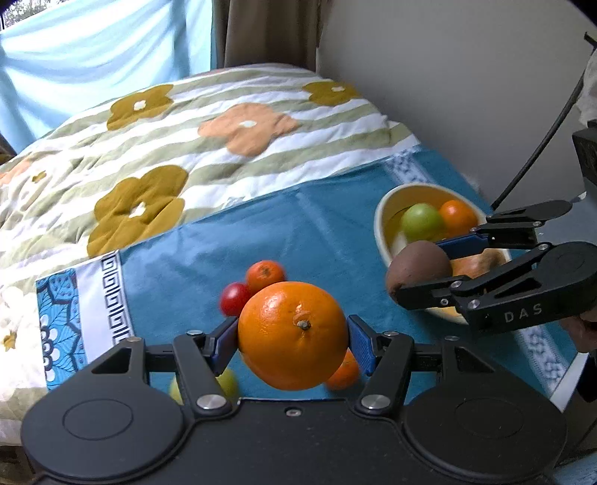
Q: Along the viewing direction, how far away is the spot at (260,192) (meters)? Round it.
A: 0.63 m
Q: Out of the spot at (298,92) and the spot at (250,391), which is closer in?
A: the spot at (250,391)
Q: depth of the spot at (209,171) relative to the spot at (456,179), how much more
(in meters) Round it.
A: 0.23 m
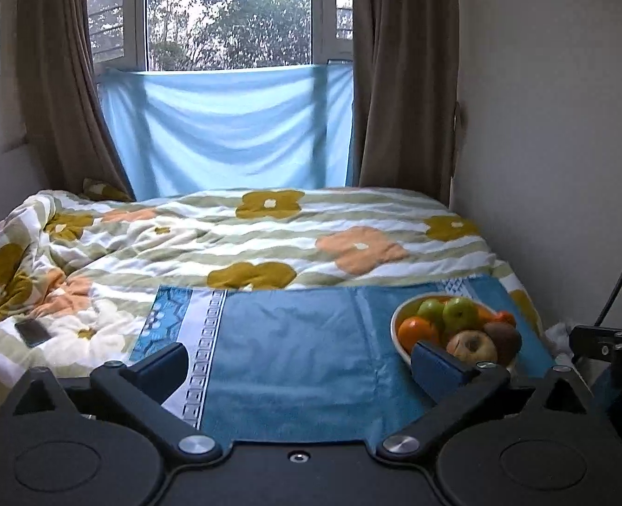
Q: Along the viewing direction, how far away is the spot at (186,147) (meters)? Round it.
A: 1.68 m
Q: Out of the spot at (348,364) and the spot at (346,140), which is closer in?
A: the spot at (348,364)
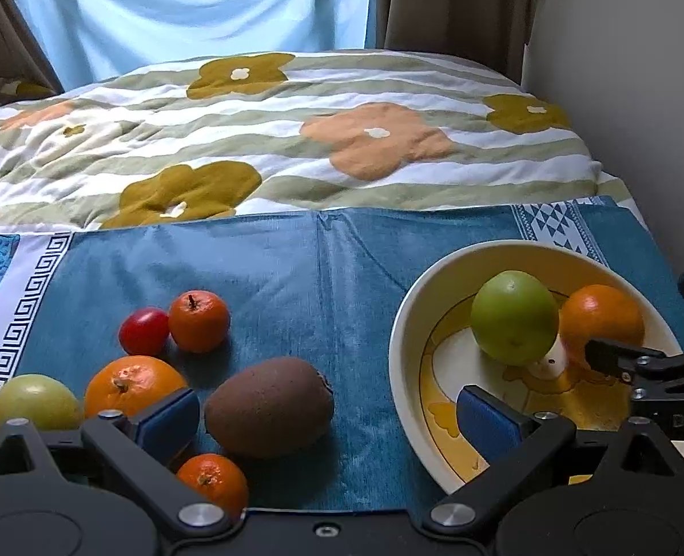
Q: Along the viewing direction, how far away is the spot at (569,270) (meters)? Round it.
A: 0.27 m
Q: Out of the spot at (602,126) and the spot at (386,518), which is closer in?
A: the spot at (386,518)
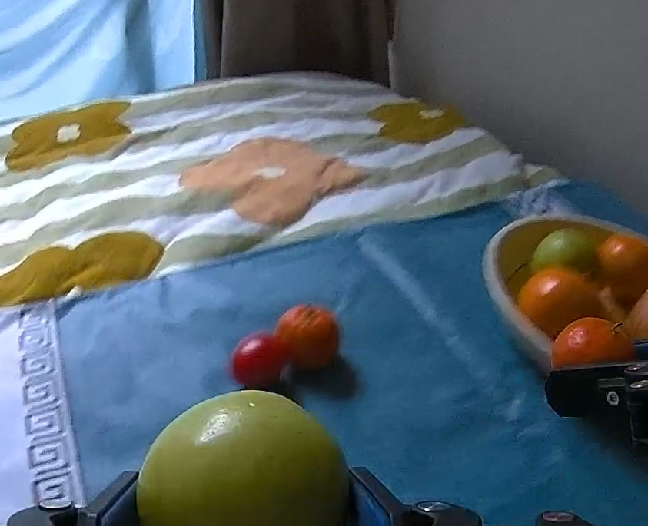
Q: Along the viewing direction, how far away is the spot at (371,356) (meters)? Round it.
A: 0.35 m
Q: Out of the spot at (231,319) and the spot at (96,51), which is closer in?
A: the spot at (231,319)
